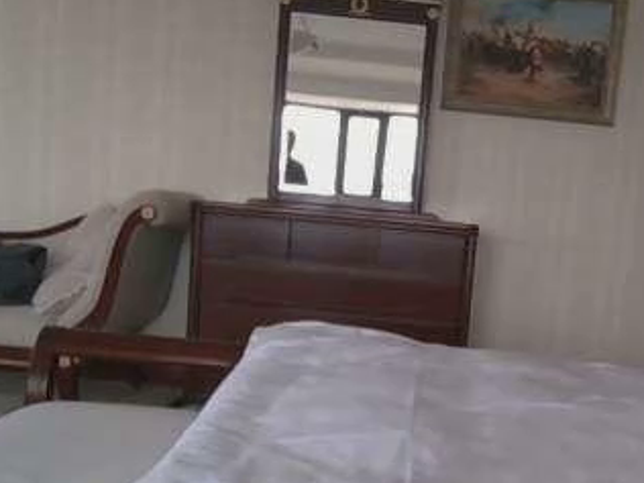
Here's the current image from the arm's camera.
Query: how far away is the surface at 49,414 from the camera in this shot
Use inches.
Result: That's 66.4 inches.
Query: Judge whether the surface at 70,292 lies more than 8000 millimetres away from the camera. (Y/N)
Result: N
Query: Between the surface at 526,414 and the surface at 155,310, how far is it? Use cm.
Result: Estimated: 264.8 centimetres.
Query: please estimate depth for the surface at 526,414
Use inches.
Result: It's 46.6 inches away.
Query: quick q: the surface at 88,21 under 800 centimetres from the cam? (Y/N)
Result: Y
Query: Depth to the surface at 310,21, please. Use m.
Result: 3.734 metres, roughly.
